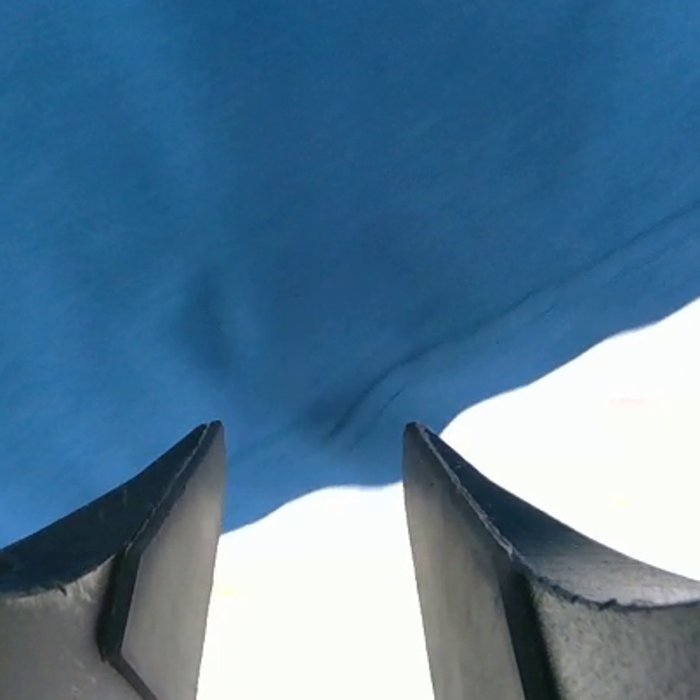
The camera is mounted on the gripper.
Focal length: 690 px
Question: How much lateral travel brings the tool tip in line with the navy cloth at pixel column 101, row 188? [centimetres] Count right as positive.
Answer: -4.1

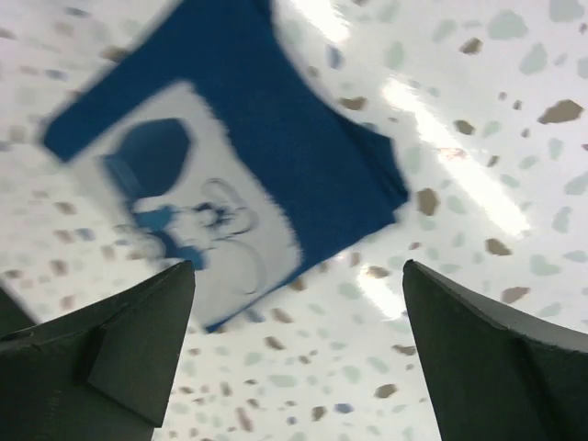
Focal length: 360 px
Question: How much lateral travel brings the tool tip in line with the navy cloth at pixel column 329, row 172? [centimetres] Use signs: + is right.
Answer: 2.2

